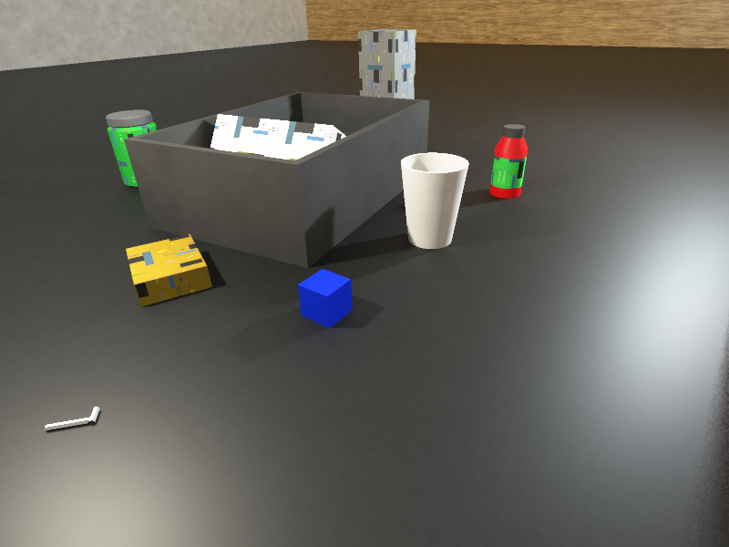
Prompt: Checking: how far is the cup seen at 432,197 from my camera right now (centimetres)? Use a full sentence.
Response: The depth of the cup seen at 432,197 is 49.6 centimeters.

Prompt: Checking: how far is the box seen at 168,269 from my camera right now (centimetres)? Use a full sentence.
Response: The depth of the box seen at 168,269 is 45.4 centimeters.

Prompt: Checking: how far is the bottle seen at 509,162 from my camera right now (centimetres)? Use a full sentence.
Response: The depth of the bottle seen at 509,162 is 64.6 centimeters.

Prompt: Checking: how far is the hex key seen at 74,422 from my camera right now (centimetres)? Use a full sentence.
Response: The depth of the hex key seen at 74,422 is 31.6 centimeters.

